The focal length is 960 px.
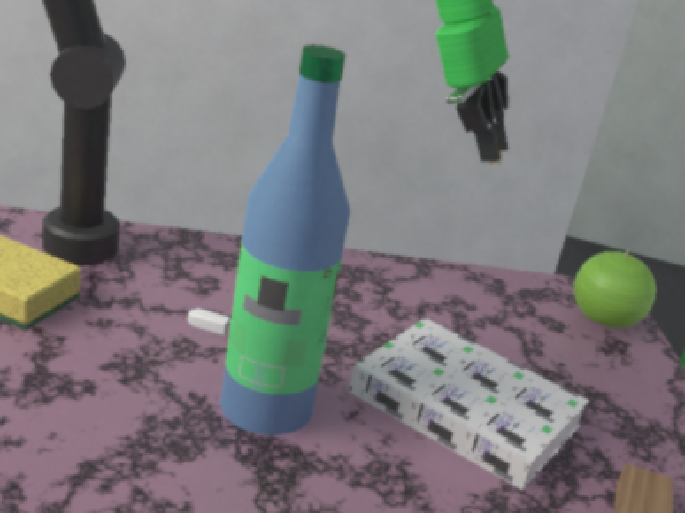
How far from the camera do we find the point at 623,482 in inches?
29.37

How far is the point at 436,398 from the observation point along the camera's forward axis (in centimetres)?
79.4

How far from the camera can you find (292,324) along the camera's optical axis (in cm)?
71.5

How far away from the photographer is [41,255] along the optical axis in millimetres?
883

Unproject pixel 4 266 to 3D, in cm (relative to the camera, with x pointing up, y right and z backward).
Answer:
(-0.9, -29.7, -85.7)

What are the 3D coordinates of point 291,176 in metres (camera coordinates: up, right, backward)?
(0.056, -0.036, -0.675)

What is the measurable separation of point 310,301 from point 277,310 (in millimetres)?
25

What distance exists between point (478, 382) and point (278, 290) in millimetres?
222

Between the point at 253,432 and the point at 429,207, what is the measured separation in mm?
650

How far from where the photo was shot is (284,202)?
0.676 meters

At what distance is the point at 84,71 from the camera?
853 mm

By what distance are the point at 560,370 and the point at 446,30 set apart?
337mm

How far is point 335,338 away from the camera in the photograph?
0.902 meters

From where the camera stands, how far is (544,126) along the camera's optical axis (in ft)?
4.259

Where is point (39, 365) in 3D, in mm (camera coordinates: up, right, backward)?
(-89, -246, -794)

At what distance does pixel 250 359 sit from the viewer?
28.93 inches
